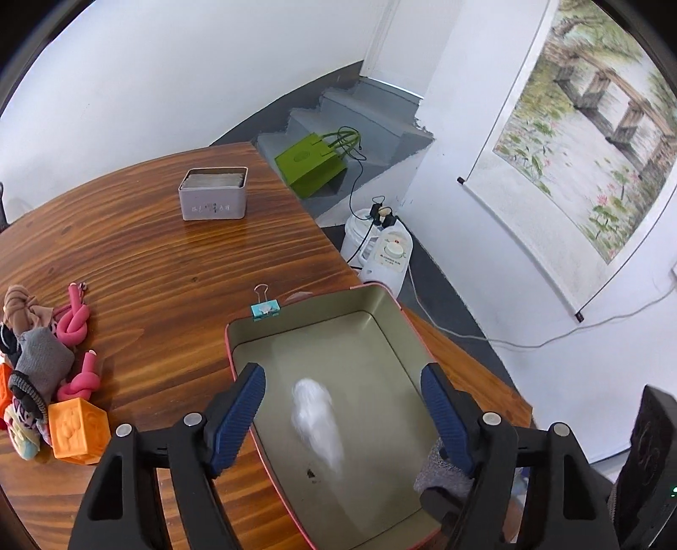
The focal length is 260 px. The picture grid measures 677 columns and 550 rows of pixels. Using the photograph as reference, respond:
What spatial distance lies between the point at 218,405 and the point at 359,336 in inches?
9.23

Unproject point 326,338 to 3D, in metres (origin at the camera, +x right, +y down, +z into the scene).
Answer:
(-0.019, 0.047, 0.293)

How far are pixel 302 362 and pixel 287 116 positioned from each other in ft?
6.131

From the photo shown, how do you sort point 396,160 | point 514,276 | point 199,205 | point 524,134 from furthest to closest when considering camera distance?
1. point 396,160
2. point 514,276
3. point 524,134
4. point 199,205

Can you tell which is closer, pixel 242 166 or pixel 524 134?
pixel 242 166

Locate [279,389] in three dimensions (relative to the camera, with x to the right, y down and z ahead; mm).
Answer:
(-62, 92, 244)

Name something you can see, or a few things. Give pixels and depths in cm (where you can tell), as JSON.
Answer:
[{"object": "wooden bench", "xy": [140, 258], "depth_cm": 29.2}, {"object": "orange embossed cube", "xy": [78, 432]}, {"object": "teal binder clip", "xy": [265, 310], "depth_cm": 22.8}, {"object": "small grey open tin box", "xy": [214, 196], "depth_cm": 33.8}]

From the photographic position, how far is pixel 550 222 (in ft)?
2.305

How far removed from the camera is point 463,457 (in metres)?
0.066

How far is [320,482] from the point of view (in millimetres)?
196

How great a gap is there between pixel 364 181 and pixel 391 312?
1.051 meters

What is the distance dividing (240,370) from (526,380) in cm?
117.4

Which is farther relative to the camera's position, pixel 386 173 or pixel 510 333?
pixel 386 173

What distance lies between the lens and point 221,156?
510mm

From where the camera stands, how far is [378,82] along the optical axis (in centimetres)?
129.7

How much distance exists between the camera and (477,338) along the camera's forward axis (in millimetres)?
1104

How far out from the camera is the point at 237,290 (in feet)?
1.006

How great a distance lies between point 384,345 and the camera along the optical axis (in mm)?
305
